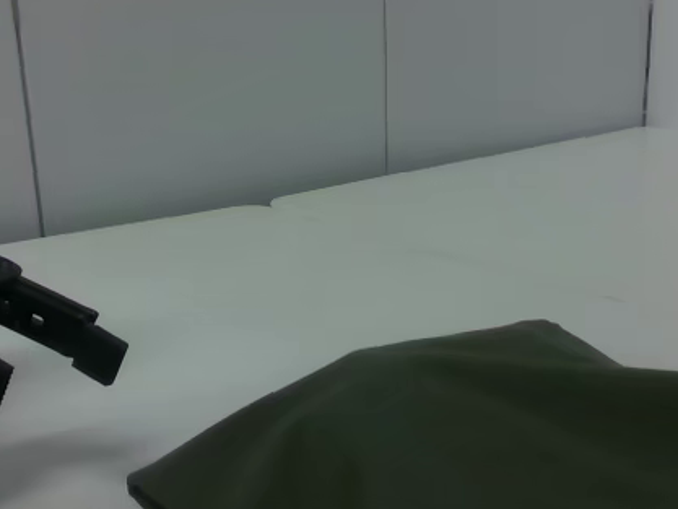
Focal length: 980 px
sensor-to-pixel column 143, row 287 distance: 69.3 cm
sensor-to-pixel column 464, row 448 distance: 42.1 cm
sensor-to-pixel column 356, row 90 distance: 105.8 cm
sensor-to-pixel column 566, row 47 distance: 120.6 cm
